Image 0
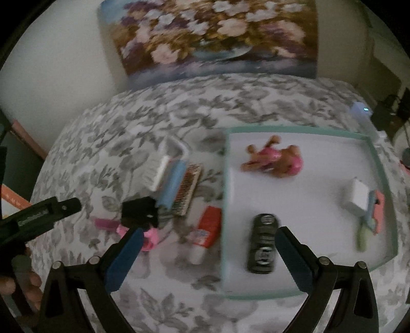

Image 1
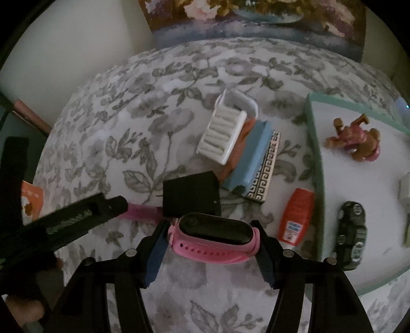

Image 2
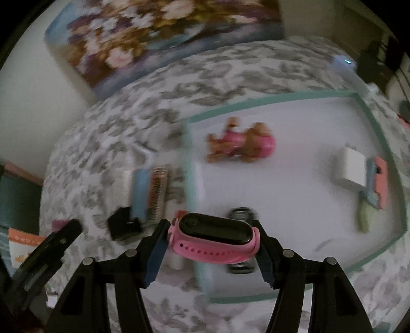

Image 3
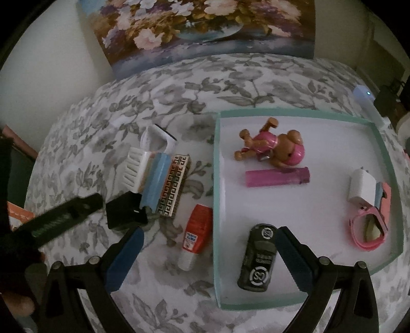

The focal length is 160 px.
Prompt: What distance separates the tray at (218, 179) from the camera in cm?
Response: 16.4 cm

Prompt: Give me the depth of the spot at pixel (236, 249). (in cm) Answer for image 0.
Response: 17.7 cm

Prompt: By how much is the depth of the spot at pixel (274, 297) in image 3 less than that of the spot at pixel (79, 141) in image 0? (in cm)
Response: 25.4 cm

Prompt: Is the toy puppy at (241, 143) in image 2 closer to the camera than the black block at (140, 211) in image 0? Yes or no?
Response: Yes

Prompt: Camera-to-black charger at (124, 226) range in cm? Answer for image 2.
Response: 18.6 cm

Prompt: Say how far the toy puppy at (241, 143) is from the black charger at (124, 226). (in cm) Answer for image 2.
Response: 18.2 cm

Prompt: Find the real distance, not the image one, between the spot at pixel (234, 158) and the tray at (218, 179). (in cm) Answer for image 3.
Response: 4.1 cm

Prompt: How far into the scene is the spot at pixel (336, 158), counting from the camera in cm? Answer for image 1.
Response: 13.7 cm

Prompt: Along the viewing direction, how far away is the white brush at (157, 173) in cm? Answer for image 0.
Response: 19.6 cm

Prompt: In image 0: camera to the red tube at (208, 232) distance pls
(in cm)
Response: 17.7 cm

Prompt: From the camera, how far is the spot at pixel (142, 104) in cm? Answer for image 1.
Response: 23.1 cm

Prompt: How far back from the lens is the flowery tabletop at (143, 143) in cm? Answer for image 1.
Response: 20.5 cm

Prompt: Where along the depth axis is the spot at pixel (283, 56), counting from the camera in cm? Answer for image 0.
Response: 29.1 cm

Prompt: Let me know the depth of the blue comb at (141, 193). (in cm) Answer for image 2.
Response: 18.0 cm

